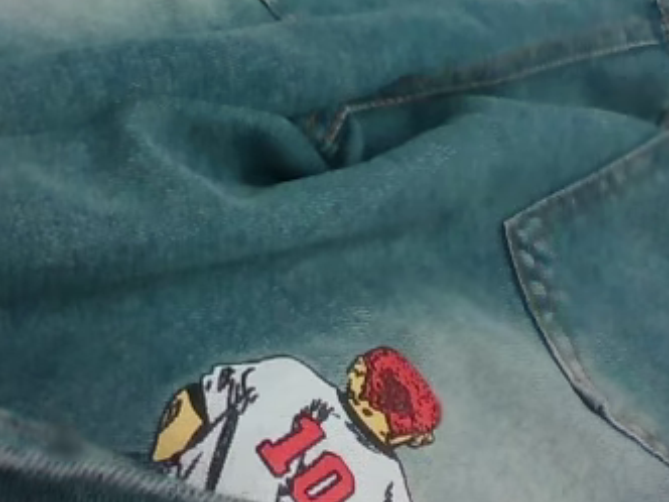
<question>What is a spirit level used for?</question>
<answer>It is used to check whether a surface is perfectly horizontal or vertical.</answer>
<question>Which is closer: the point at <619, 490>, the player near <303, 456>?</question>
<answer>player near <303, 456></answer>
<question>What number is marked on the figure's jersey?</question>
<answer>The jersey has a red number 10 on it.</answer>
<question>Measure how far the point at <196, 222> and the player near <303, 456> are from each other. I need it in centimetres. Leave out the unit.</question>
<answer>5.5</answer>
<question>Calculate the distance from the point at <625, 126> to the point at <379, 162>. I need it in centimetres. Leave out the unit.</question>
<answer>10.8</answer>
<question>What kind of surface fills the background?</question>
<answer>Faded, wrinkled denim fabric</answer>
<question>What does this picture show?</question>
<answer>It shows a close-up of faded blue-green denim with stitched seams and pockets, decorated with a cartoon figure seen from behind in a white numbered jersey.</answer>
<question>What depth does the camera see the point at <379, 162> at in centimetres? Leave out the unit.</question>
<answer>31.3</answer>
